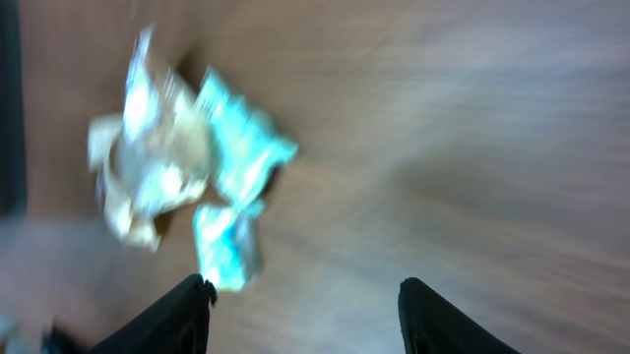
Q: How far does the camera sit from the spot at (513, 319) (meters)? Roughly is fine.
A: It's about 0.23 meters away.
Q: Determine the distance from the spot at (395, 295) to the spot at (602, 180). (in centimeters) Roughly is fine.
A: Straight line: 16 centimeters.
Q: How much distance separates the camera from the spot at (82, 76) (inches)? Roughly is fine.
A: Maybe 15 inches.
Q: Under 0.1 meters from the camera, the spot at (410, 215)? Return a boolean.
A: false
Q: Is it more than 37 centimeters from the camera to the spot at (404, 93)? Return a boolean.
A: false
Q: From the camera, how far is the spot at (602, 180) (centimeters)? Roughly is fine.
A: 20 centimeters, roughly.
